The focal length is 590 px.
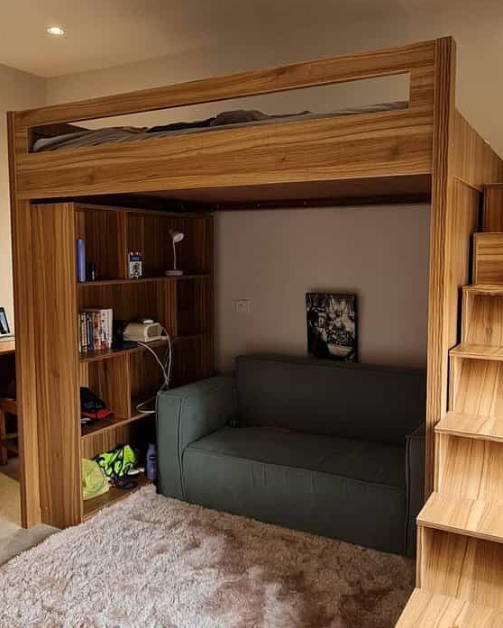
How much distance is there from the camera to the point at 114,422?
3317mm

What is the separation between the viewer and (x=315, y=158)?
208 cm

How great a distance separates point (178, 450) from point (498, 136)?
7.82 ft

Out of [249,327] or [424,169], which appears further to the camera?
[249,327]

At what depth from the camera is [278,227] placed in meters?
3.74

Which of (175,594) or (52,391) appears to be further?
(52,391)

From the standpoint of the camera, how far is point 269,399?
3.55 metres

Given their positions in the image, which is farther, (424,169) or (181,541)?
(181,541)

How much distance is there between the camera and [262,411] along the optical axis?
3.58 metres

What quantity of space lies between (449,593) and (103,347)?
2.18 metres

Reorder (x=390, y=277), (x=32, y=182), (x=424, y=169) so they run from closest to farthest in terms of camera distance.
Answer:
(x=424, y=169) < (x=32, y=182) < (x=390, y=277)

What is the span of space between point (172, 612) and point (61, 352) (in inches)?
51.7

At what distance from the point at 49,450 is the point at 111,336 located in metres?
0.68

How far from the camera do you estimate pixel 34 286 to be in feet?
9.73

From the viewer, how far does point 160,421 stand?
3.26 metres

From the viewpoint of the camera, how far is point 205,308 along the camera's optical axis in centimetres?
400

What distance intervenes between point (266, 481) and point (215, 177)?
5.03 ft

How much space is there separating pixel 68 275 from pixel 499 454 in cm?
206

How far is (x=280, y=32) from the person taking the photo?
3562mm

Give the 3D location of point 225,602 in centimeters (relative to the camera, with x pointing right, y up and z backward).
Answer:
(-10, -114, -236)

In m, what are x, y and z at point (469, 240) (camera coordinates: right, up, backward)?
(0.86, 0.29, -2.28)

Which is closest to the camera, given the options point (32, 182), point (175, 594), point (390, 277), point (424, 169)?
point (424, 169)

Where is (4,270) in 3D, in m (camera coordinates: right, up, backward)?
(-1.85, 0.33, -4.41)
